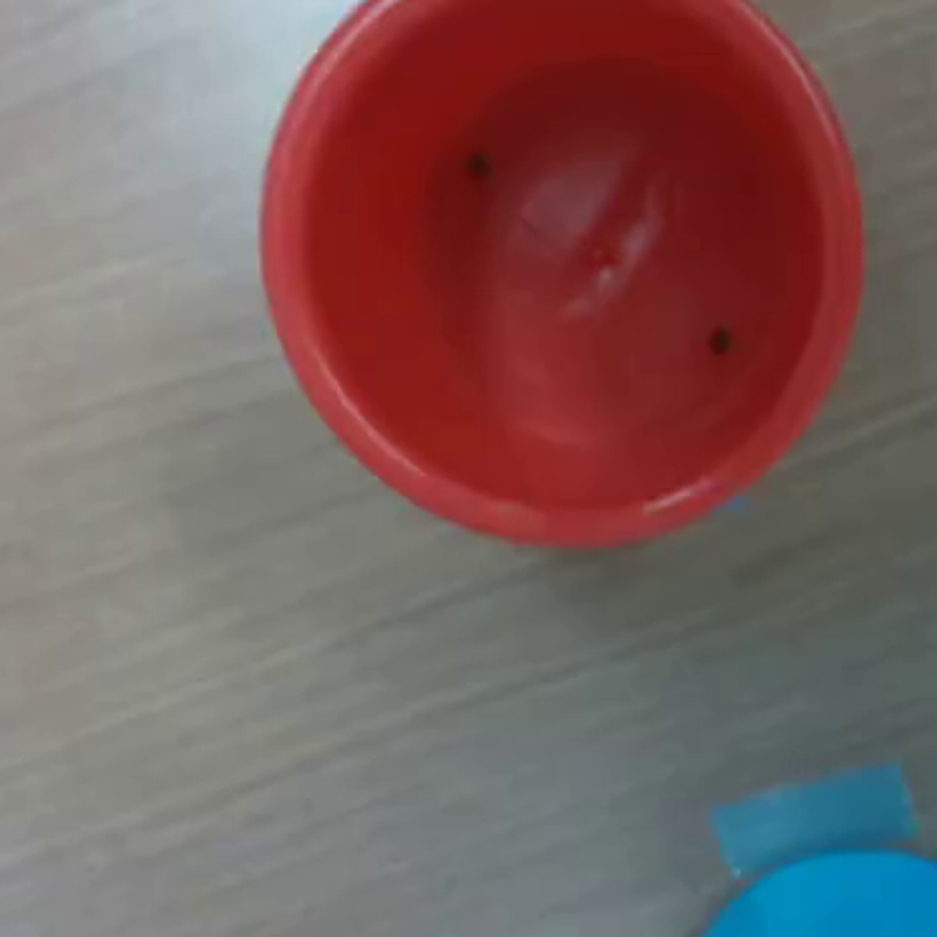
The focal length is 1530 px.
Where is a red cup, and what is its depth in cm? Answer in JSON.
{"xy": [562, 220], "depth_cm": 31.2}
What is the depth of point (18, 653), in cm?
34.1
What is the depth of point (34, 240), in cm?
32.1
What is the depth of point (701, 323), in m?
0.314
